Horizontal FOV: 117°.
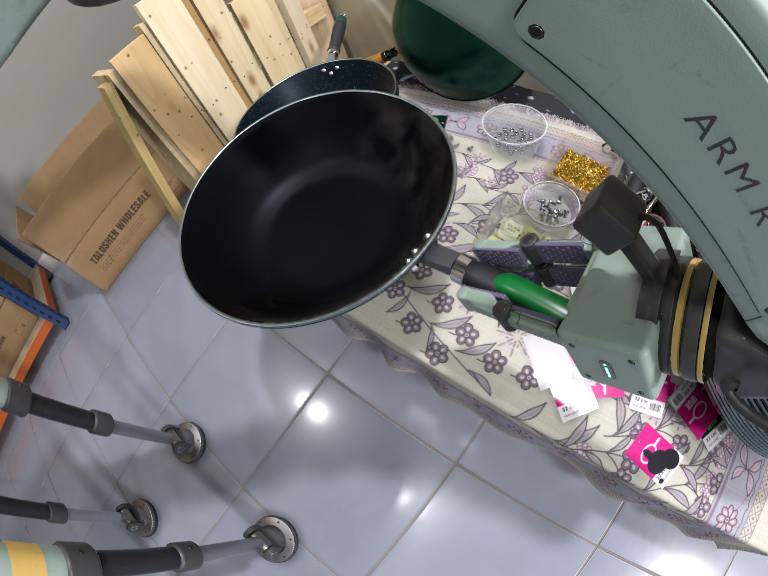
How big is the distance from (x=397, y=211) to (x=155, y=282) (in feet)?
2.94

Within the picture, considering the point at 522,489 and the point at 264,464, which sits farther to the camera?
the point at 264,464

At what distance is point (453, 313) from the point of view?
19.09 inches

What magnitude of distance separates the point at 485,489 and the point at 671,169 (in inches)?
24.38

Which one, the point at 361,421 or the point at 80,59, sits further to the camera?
the point at 80,59

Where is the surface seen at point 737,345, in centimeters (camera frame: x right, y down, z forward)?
(14.4, 2.3, 10.4)

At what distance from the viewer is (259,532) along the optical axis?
55.0 centimetres

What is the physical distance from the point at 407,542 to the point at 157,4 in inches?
41.98

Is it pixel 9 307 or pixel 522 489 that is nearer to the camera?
pixel 522 489

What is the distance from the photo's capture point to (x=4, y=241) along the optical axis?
3.179ft

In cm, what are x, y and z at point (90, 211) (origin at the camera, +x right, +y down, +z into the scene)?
(-88.9, -23.2, 88.3)

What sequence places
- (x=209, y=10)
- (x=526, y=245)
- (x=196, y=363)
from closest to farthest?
(x=526, y=245) → (x=209, y=10) → (x=196, y=363)

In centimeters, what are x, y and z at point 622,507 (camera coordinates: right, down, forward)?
(40.7, 37.5, 47.6)

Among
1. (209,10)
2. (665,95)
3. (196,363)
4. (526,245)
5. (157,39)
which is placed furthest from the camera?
(196,363)

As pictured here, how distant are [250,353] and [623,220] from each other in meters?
0.79

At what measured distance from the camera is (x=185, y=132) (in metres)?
0.67

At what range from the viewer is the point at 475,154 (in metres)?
0.60

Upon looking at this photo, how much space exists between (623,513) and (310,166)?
2.469ft

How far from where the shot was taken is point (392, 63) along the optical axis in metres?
0.81

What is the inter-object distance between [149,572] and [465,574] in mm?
484

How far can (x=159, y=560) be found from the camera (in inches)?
12.39

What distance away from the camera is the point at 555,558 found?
47.0cm

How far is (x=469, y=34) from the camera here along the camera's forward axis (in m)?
0.52
